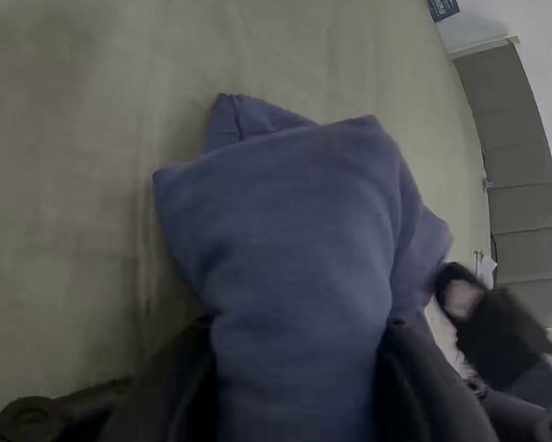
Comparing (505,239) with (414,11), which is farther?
(505,239)

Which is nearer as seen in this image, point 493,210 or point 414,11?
point 414,11

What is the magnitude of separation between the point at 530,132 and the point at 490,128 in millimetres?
155

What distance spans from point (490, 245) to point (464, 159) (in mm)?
383

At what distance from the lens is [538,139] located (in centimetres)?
78.6

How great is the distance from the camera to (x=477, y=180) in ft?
2.493

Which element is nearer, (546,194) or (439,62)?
(439,62)

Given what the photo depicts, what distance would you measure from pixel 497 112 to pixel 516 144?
15.0cm

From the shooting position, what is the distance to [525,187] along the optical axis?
2.627 ft

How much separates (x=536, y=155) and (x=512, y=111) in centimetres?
19.9

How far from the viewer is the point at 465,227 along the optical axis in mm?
547

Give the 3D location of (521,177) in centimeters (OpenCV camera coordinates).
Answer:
(82.7, -12.3, 81.3)

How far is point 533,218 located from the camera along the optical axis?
0.770m

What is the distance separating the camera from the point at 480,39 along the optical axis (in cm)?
97.8

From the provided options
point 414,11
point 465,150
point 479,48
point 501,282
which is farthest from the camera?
point 479,48

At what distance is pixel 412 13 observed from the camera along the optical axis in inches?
17.84

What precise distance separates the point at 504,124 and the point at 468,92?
0.663ft

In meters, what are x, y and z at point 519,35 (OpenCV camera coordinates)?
(1.070, -0.789, 0.890)

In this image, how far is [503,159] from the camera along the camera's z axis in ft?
2.816

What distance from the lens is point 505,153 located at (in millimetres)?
856

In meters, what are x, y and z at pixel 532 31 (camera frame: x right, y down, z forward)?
(1.123, -0.800, 0.841)

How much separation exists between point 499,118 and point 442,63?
0.462m

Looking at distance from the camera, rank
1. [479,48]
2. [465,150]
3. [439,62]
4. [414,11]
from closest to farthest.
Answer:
[414,11]
[439,62]
[465,150]
[479,48]
